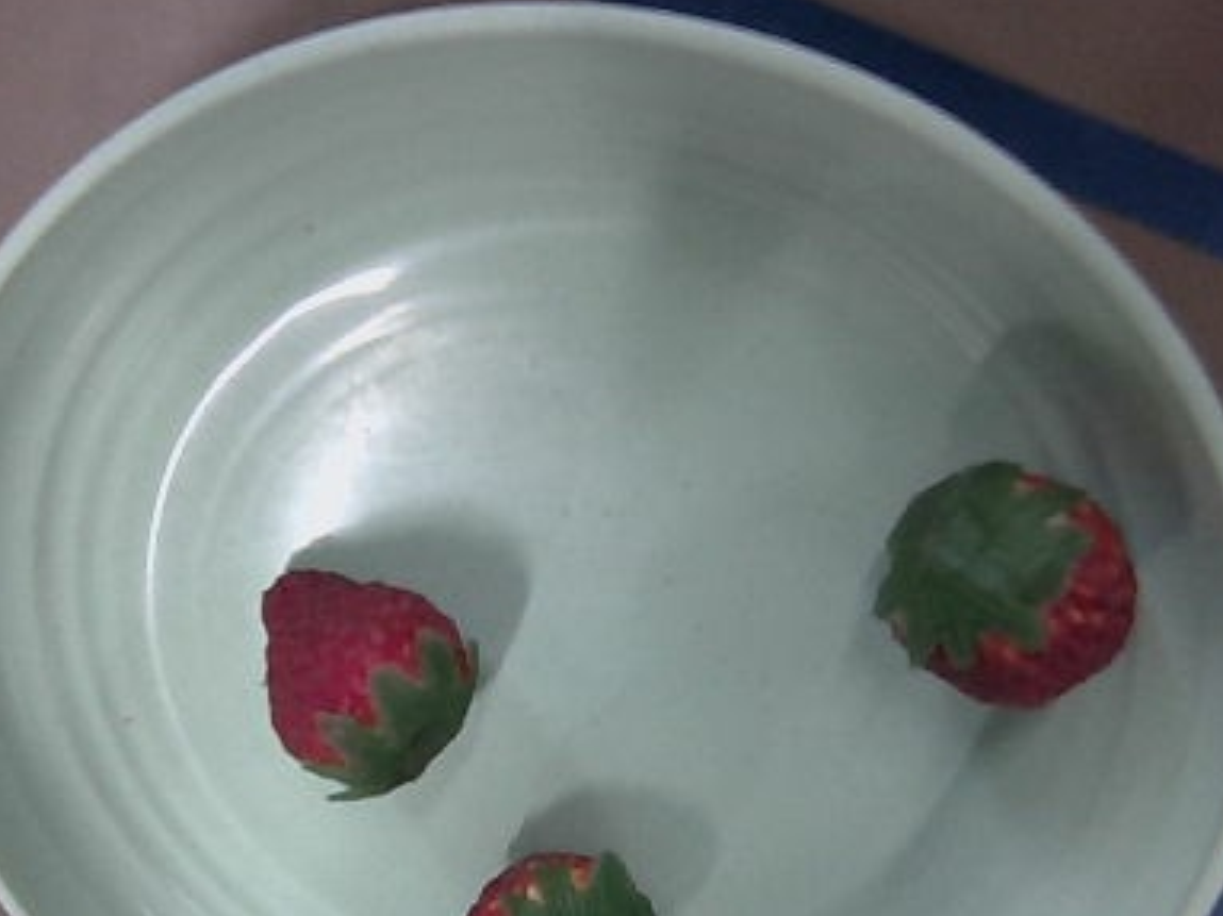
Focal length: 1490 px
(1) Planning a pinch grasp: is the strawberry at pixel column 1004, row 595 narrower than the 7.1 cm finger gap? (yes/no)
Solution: Yes.
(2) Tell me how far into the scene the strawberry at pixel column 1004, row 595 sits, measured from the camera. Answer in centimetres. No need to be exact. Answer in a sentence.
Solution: It's about 19 cm away.
